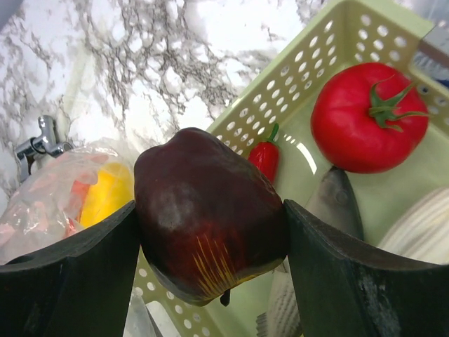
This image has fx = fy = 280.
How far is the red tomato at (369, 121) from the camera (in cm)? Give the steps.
Physical span ≈ 7.7 cm
Endpoints: (339, 73), (396, 165)
Span in pixels = √((396 − 339)² + (165 − 73)²) = 108 px
Depth = focal length × physical span ÷ span in pixels = 280 × 7.7 ÷ 108 = 20.0 cm
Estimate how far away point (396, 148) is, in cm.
18.3
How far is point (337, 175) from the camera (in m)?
0.22
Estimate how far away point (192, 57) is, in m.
0.34
